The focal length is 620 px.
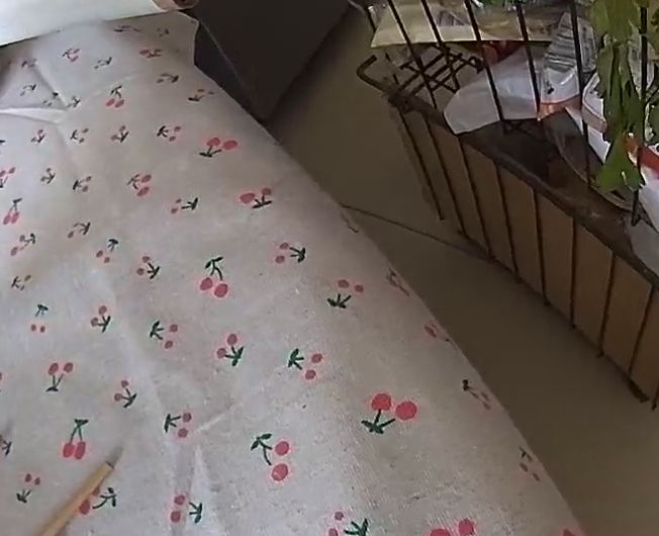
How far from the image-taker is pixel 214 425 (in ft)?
0.692

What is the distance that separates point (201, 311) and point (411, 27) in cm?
21.9

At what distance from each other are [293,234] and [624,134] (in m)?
0.129

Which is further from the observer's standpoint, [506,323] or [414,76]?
[506,323]

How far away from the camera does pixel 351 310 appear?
8.53 inches

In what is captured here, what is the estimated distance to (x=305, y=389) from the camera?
0.672 feet

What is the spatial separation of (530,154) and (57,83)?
284 mm

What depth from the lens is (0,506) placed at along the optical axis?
22.0 cm

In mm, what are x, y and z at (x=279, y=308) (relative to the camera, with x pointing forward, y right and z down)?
(226, -18, 15)

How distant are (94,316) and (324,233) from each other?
0.104 meters

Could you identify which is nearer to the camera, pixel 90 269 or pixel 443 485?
pixel 443 485

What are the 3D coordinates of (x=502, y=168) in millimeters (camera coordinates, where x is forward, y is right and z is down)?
(370, 106, -65)

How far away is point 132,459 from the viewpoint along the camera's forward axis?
0.698 feet

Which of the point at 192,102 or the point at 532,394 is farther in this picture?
the point at 532,394

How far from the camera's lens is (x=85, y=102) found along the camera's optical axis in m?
0.339

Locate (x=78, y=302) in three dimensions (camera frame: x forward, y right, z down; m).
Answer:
(0.260, -0.110, 0.013)

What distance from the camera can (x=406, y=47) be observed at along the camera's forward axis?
14.12 inches

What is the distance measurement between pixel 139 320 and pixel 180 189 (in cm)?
6.4

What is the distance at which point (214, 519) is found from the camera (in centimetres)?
19.1

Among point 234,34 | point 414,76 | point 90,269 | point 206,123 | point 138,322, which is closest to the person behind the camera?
point 138,322

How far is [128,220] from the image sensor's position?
0.273m

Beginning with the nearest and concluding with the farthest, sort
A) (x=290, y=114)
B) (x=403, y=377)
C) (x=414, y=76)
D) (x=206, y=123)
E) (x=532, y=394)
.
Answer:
(x=403, y=377) < (x=206, y=123) < (x=414, y=76) < (x=532, y=394) < (x=290, y=114)

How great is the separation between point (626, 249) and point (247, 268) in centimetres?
20.8
